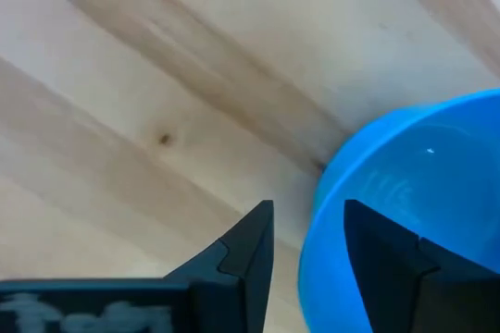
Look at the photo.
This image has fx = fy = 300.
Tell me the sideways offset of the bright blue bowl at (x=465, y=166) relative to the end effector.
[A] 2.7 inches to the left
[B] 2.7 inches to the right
[B] 2.7 inches to the right
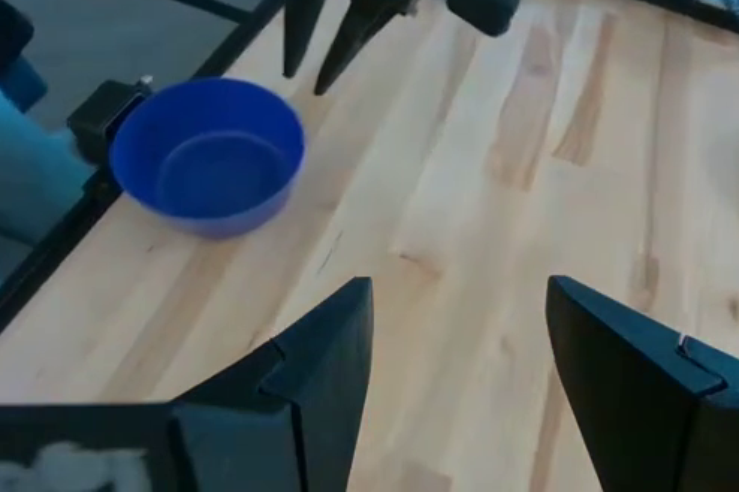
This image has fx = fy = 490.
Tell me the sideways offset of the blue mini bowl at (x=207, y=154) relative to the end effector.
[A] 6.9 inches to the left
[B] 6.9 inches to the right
[A] 6.9 inches to the left
